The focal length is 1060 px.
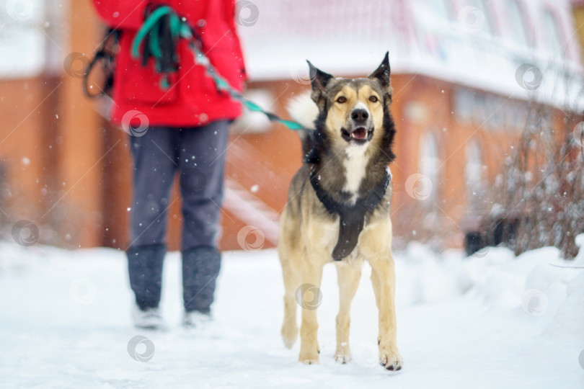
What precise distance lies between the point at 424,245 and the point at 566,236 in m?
4.66

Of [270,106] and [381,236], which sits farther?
[270,106]

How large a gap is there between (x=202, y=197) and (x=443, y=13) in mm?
15459

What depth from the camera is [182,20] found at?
244 inches

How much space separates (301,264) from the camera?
527cm

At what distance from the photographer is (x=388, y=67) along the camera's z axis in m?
5.18

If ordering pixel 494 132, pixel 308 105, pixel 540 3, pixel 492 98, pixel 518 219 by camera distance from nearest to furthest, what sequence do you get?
pixel 308 105 < pixel 518 219 < pixel 494 132 < pixel 492 98 < pixel 540 3

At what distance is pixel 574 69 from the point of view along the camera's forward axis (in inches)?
268

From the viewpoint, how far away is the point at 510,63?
23562 millimetres

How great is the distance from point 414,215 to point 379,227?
7.34 m

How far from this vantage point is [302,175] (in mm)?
5723

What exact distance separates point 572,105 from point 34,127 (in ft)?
58.7

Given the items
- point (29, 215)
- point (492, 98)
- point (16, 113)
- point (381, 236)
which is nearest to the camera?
point (381, 236)

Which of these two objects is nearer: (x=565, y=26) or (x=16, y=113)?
(x=16, y=113)

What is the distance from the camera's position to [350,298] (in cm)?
542

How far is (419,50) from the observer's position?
1875cm

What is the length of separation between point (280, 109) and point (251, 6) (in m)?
2.68

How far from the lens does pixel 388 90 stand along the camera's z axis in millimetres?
5211

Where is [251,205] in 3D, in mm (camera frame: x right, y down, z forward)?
(-814, 227, 21578)

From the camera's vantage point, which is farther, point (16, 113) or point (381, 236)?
point (16, 113)

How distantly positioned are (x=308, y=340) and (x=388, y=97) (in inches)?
50.6

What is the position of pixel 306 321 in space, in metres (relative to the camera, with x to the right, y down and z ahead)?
(0.06, 0.58, 4.83)

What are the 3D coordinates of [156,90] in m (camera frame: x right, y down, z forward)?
(-0.79, -0.60, 6.13)
